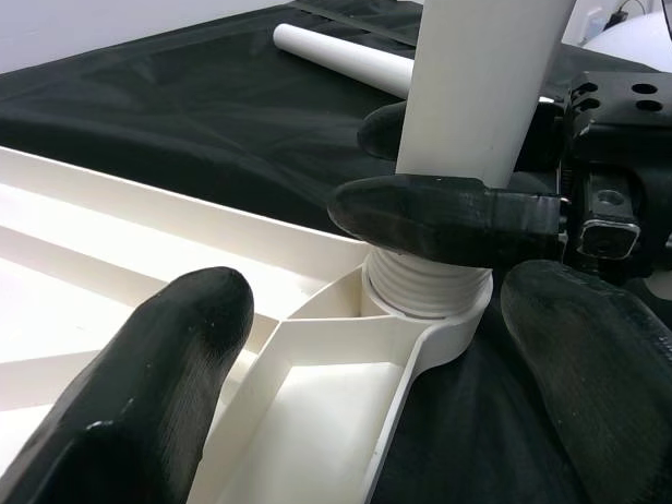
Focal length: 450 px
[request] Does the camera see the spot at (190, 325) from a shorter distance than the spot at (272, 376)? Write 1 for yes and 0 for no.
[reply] 1
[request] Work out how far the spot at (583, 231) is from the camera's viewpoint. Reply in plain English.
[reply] 4.7 in or so.
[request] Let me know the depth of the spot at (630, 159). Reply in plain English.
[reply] Depth: 4.9 in.
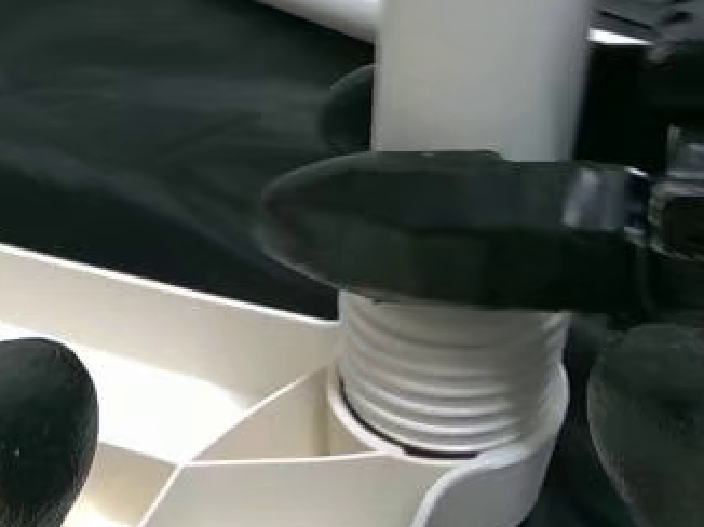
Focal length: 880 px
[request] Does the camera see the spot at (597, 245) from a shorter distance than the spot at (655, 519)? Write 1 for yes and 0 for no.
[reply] 0
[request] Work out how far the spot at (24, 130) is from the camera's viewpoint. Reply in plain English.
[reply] 13.8 in or so.
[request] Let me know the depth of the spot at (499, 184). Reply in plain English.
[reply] Depth: 6.3 in.
